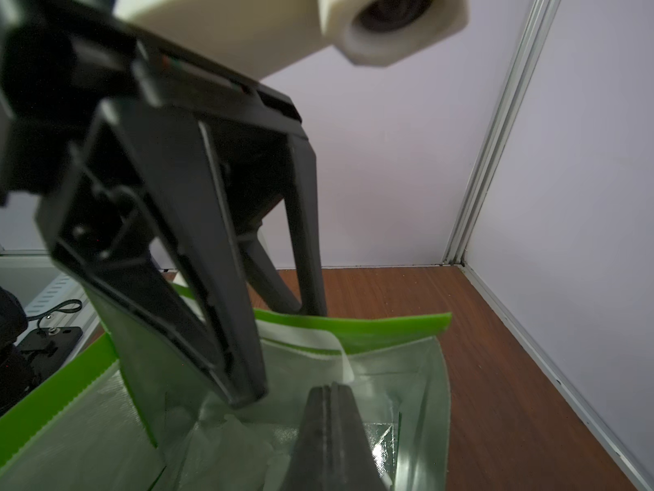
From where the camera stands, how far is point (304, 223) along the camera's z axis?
0.392 ft

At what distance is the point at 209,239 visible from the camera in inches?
3.03

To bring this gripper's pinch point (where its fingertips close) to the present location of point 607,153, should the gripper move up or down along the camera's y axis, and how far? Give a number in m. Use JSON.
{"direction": "up", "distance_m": 0.169}

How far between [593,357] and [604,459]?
0.12 metres

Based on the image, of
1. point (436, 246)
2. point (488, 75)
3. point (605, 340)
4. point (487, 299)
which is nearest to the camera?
point (605, 340)

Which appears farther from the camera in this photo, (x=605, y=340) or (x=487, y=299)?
(x=487, y=299)

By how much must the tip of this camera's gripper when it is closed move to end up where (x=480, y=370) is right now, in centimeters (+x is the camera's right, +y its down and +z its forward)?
(24.5, 13.4, 35.0)

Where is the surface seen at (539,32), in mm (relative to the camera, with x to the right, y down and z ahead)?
(362, -340, 486)

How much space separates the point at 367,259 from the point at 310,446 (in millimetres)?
609

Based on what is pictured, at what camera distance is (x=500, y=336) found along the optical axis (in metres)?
0.51

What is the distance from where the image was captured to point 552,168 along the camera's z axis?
1.553 ft

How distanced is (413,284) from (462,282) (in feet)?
0.39

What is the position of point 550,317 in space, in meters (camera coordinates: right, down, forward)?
(0.372, 0.112, 0.474)

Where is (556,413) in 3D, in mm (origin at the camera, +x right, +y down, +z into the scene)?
(318, 218, 395)

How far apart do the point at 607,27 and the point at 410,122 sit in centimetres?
27.5

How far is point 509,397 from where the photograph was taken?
0.41 meters

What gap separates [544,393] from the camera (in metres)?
0.42

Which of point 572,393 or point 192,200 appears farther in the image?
point 572,393

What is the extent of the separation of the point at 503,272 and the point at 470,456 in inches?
13.84

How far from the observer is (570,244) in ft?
1.46

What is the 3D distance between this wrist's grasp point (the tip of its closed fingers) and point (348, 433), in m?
0.03

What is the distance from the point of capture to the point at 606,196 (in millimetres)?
397

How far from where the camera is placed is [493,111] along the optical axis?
1.796 ft

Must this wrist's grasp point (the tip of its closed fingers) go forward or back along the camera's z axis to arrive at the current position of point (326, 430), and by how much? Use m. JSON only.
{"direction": "back", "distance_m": 0.024}

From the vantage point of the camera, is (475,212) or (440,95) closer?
(440,95)

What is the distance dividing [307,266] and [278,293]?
0.079 ft

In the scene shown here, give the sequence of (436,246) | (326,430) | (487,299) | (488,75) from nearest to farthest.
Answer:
(326,430), (488,75), (487,299), (436,246)
